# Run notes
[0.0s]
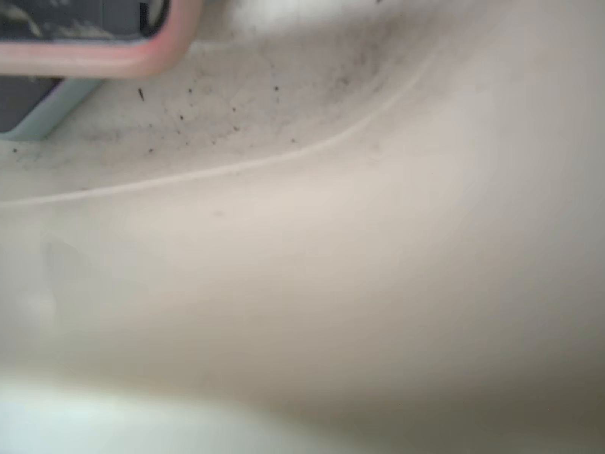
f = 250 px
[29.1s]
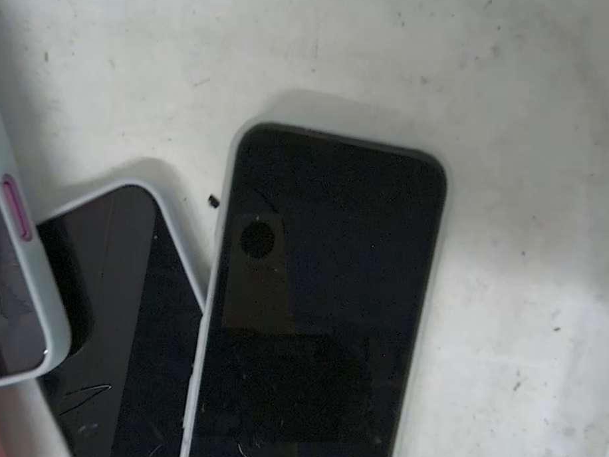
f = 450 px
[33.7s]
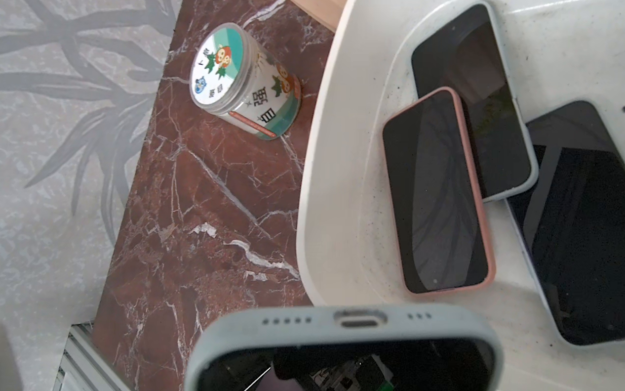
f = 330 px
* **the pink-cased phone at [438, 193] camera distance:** 25.4 cm.
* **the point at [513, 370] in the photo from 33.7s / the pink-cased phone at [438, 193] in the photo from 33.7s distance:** 12.7 cm.
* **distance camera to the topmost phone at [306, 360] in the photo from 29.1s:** 14.8 cm.
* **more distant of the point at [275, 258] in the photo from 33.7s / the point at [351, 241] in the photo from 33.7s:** The point at [275, 258] in the photo from 33.7s.
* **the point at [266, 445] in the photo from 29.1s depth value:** 14.8 cm.
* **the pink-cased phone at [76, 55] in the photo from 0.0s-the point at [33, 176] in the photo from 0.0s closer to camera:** The pink-cased phone at [76, 55] in the photo from 0.0s.
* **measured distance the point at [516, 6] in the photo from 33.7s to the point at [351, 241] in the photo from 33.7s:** 22.0 cm.
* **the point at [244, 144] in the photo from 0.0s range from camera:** 8.2 cm.
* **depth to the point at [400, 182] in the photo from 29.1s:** 15.0 cm.
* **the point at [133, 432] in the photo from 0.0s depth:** 6.4 cm.
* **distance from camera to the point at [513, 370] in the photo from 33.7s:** 20.2 cm.
